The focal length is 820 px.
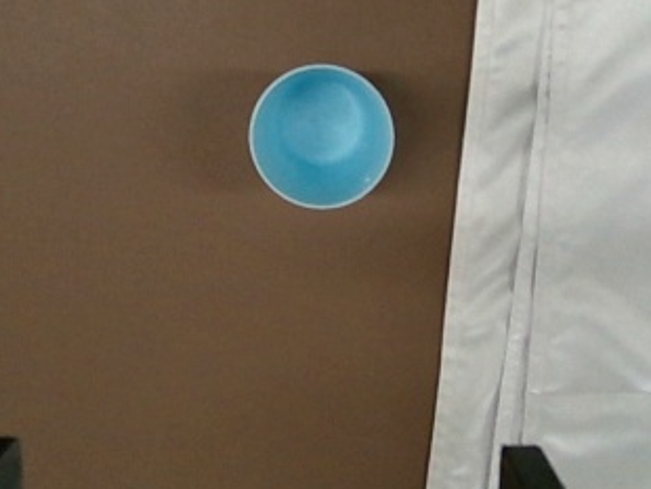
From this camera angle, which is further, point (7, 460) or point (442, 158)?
point (442, 158)

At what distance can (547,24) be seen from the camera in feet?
1.609

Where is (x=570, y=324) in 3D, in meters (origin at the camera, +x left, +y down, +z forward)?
(-0.159, 0.051, 0.537)

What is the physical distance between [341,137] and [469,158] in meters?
0.082

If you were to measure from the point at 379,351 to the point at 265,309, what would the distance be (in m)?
0.079

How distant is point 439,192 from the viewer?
0.518 meters

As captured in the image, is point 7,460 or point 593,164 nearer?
point 7,460

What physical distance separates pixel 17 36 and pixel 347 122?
0.213 m

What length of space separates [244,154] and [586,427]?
0.290m

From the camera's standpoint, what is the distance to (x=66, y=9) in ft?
1.608

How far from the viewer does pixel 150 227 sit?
52.3 centimetres

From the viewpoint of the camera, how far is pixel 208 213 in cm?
52.1

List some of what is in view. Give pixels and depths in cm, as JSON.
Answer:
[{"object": "blue cup", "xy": [324, 139], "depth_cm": 50.6}]

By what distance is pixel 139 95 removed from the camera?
1.651 ft

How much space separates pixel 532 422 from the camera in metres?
0.553

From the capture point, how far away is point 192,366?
546 millimetres

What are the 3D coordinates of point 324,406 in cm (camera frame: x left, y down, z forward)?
(0.1, 10.6, 55.2)

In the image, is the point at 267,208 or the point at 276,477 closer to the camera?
the point at 267,208
